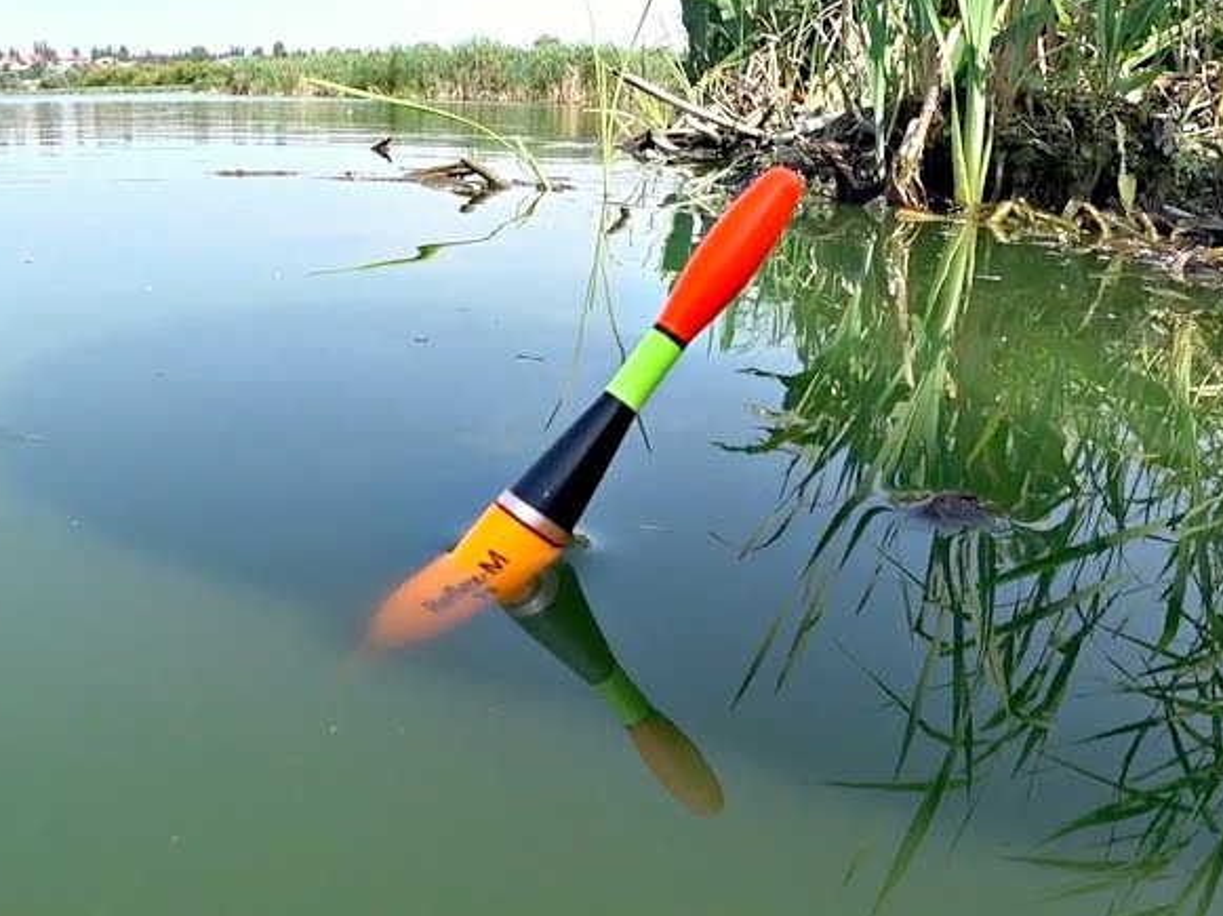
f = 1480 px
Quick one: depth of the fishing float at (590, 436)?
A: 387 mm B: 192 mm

A

